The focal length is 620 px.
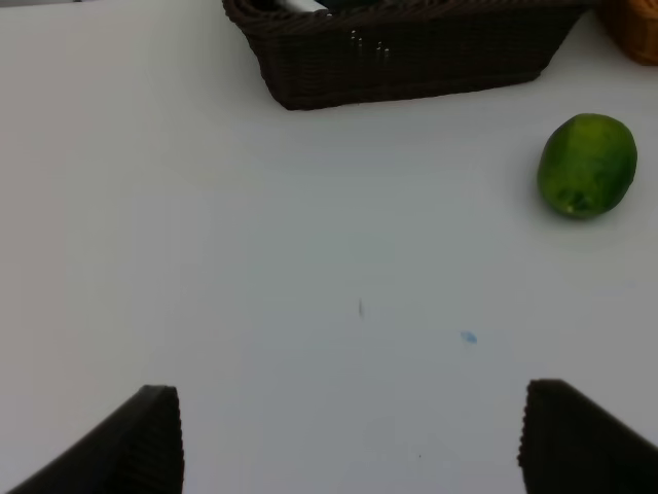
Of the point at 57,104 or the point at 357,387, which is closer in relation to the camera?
the point at 357,387

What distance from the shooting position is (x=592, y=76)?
0.552 meters

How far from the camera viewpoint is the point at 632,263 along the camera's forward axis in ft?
1.432

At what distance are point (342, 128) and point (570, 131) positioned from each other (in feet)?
0.587

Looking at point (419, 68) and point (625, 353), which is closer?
point (625, 353)

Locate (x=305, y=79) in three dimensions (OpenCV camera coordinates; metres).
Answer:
(-0.017, -0.129, 0.493)

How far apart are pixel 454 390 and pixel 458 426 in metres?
0.022

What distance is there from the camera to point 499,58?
49.9 centimetres

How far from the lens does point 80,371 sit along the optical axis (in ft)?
1.342

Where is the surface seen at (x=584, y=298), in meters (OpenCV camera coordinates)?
(0.172, 0.037, 0.422)

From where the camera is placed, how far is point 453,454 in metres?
0.367

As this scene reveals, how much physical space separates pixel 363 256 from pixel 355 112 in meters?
0.149

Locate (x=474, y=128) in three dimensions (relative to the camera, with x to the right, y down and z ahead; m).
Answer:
(0.122, -0.095, 0.519)

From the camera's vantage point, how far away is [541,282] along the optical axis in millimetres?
431

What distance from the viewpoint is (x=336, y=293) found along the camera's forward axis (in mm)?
432

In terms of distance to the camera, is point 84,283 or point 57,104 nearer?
point 84,283

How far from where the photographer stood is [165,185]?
1.629 ft

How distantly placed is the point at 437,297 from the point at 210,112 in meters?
0.260

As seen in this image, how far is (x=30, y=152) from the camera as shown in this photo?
1.718 ft

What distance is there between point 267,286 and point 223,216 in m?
0.073

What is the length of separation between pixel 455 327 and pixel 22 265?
0.313m
